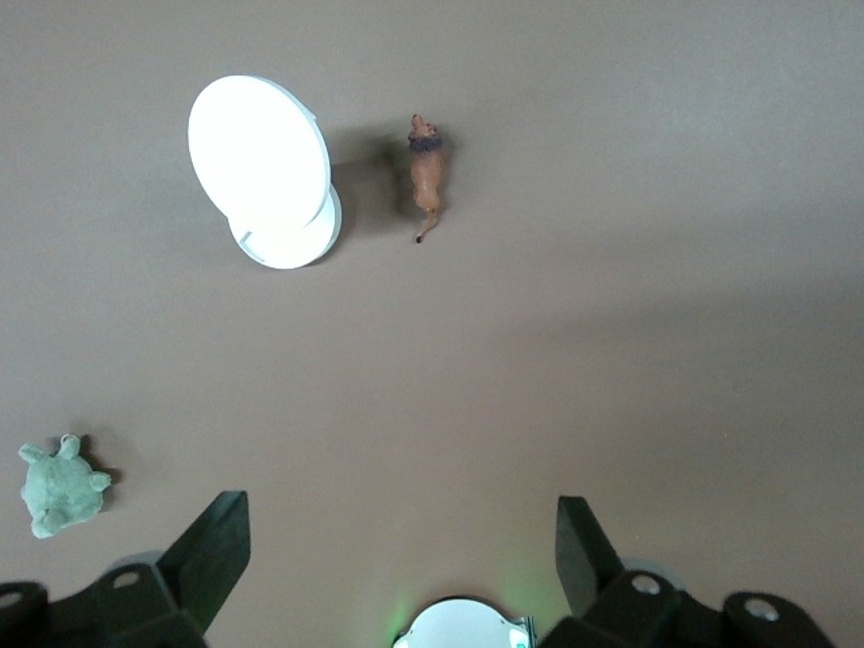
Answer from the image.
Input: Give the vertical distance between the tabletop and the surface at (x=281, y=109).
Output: 22.5 cm
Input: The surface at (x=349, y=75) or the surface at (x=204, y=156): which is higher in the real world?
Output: the surface at (x=204, y=156)
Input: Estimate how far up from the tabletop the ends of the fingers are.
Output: 46.2 cm
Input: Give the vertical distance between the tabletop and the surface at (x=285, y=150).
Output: 21.6 cm
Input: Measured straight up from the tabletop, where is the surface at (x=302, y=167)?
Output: 21.7 cm
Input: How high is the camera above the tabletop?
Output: 60.6 cm
